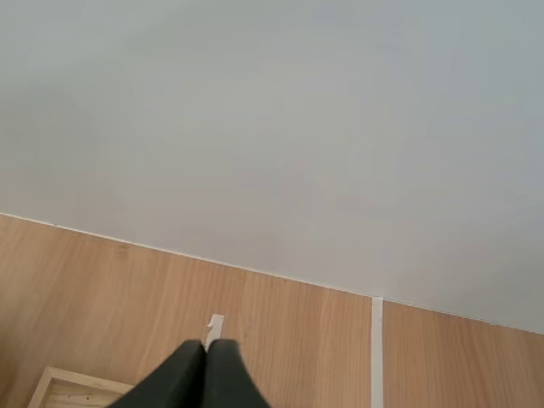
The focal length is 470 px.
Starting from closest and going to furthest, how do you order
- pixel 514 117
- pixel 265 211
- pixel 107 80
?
pixel 514 117 → pixel 107 80 → pixel 265 211

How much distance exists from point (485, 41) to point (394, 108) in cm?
6.6

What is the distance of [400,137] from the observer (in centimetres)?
33.2

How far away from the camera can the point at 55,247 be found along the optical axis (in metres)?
0.470

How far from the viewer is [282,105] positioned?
32.4 cm

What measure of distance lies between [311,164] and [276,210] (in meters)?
0.067

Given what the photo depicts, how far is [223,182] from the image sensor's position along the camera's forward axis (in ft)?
1.293

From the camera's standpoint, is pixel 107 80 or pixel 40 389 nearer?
pixel 107 80

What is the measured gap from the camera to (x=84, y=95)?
0.341m

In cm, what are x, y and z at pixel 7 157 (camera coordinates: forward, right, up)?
(40.8, -23.4, 4.1)

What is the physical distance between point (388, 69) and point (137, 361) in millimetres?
321

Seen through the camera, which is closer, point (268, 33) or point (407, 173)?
point (268, 33)

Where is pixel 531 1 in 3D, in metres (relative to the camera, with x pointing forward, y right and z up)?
(0.252, 0.135, 0.105)

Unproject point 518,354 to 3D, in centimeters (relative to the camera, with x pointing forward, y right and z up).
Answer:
(49.0, 26.2, -16.1)

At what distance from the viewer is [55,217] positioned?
18.64 inches

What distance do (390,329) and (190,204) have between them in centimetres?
24.4

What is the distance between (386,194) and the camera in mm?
378

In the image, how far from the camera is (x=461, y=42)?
273 millimetres

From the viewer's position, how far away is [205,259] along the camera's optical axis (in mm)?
493

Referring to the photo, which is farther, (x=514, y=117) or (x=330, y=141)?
(x=330, y=141)

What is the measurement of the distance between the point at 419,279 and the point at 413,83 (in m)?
0.233

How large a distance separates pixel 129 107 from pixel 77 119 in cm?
4.9

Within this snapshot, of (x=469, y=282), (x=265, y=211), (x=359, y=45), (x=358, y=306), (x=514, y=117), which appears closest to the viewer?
(x=359, y=45)
